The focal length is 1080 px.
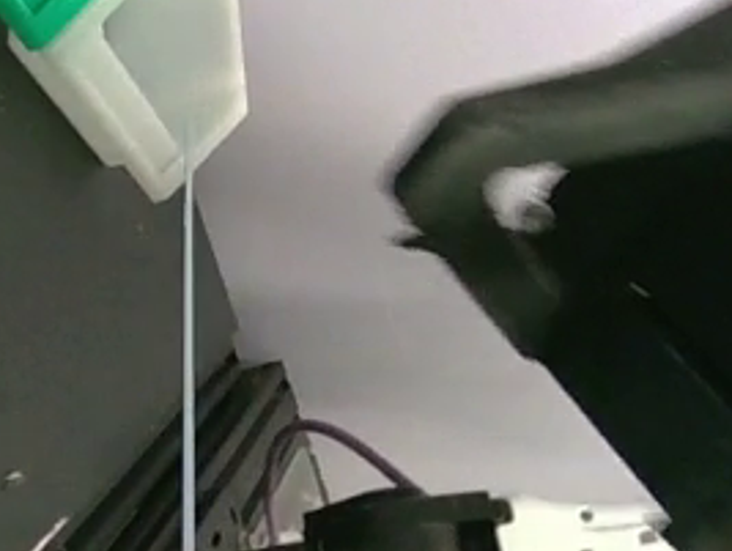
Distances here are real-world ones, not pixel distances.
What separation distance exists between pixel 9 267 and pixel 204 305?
0.779 ft

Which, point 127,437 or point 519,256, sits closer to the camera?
point 519,256

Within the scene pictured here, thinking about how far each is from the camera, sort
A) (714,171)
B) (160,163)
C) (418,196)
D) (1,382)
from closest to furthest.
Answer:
1. (418,196)
2. (714,171)
3. (1,382)
4. (160,163)

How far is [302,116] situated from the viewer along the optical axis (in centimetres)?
74.6

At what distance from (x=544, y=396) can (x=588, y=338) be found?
22.81 inches

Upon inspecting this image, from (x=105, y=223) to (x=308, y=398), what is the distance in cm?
28.7

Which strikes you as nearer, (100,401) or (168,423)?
(100,401)

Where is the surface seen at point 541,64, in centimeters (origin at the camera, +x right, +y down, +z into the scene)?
(10.7, -13.2, 72.5)

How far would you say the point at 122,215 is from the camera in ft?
1.866

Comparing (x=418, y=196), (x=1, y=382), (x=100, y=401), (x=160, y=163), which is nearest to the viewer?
(x=418, y=196)

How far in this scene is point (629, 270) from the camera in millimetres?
197

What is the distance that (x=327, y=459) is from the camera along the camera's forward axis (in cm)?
80.1

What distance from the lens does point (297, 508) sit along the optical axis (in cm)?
72.2

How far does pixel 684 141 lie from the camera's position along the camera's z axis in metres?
0.175

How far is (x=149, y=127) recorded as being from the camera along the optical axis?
523 mm

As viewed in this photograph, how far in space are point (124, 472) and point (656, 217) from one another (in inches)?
14.06

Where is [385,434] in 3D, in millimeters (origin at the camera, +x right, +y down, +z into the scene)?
(12, 116, 792)

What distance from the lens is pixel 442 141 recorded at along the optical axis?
139 millimetres

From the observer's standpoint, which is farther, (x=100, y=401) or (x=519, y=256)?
(x=100, y=401)

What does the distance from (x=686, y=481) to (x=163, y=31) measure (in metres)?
0.467

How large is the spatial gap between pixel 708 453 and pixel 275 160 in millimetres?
591

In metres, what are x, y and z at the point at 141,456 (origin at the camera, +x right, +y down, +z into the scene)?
(-0.111, 0.089, 0.517)

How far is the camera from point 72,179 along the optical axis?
1.695ft
